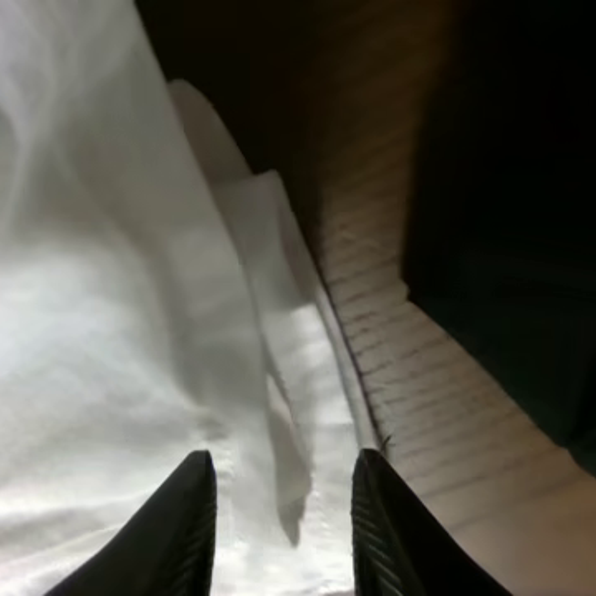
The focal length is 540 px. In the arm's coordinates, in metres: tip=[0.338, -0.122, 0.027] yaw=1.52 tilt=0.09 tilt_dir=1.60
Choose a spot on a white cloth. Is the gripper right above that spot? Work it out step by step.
White cloth: at (30, 336)
Where the gripper would land: (271, 378)
Offset right in the picture ≈ -0.056 m
Offset up in the picture ≈ 0.011 m
Picture right, in the arm's axes = (cos(yaw), sin(yaw)) = (cos(1.52), sin(1.52)) = (0.051, 0.999)
Picture up, in the arm's axes = (-sin(yaw), cos(yaw)) = (-0.999, 0.051)
Move = offset right × picture right + offset up × picture up = -0.056 × (0.051, 0.999) + 0.011 × (-0.999, 0.051) = (-0.014, -0.055) m
Goal = tip + move = (0.338, -0.122) + (-0.014, -0.055) = (0.324, -0.177) m
Length of the move = √((-0.014)² + (-0.055)²) = 0.057 m
Lined up (within 0.02 m)? 0.057 ≥ 0.02, so no
